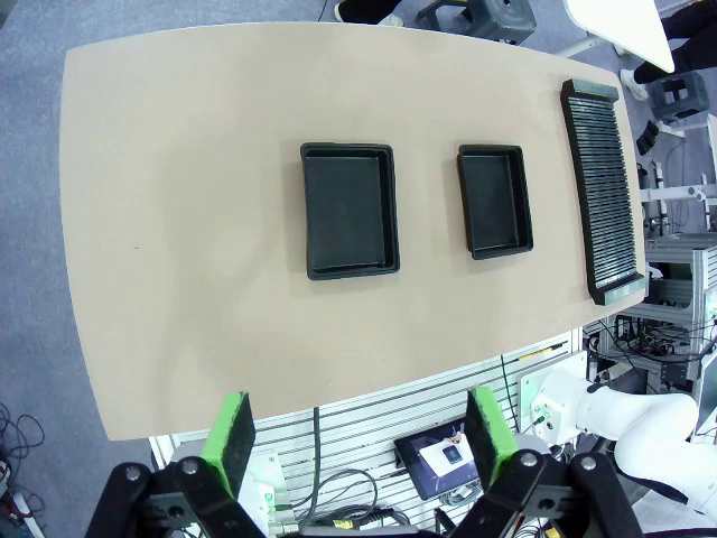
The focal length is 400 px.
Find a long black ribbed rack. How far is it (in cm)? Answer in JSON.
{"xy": [608, 229], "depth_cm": 76.2}
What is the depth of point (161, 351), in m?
0.51
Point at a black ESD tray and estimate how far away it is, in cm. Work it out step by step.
Position in the image: (352, 238)
Opposite edges: (347, 145), (353, 276)
Apparent size = √((353 − 347)² + (276 − 145)²) = 131 px
Real size ≈ 19.0 cm
Distance from the camera = focal length × real size / apparent size = 400 × 19.0 / 131 = 58.0 cm
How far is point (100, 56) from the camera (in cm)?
44.4
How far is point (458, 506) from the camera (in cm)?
85.2
